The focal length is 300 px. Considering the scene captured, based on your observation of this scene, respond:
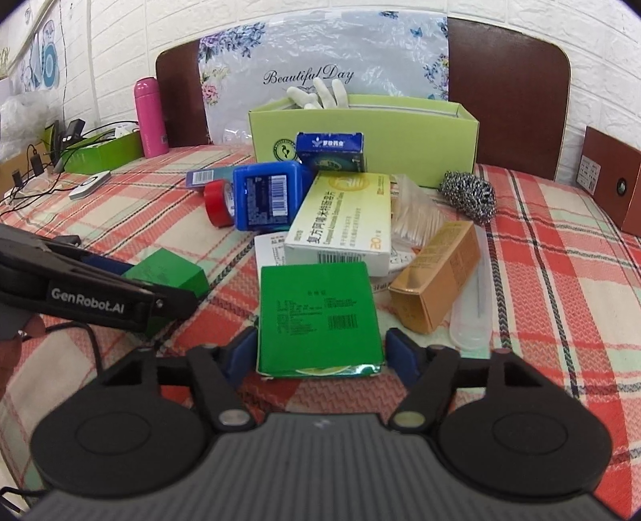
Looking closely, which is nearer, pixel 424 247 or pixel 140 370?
pixel 140 370

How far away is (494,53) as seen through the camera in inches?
12.37

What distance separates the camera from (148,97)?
0.51 m

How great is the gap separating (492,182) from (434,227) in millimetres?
199

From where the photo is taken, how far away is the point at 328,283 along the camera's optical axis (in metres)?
0.14

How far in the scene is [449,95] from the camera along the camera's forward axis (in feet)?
1.26

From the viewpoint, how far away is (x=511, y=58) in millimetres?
306

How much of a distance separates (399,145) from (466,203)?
101 millimetres

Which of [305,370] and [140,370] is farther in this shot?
[305,370]

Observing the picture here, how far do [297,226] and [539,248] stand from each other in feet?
0.75

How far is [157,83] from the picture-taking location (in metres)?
0.51

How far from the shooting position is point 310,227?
0.636 ft

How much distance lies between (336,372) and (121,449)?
0.313ft

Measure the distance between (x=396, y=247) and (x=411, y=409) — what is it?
0.504ft

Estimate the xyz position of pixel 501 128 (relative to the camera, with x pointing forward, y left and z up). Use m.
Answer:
(0.378, -0.286, 0.210)

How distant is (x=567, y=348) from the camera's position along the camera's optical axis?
142 mm

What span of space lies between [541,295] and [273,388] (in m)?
0.20

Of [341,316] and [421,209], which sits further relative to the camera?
[421,209]

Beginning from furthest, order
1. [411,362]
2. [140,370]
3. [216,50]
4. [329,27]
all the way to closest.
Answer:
[216,50] > [329,27] > [411,362] > [140,370]

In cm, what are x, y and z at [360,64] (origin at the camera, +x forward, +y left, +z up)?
(40.5, -6.3, 31.8)

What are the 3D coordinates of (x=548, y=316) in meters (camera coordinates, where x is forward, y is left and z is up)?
(0.167, -0.164, -0.040)

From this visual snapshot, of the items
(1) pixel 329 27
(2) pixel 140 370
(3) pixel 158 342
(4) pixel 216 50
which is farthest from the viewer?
(4) pixel 216 50

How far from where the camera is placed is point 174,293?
155 mm
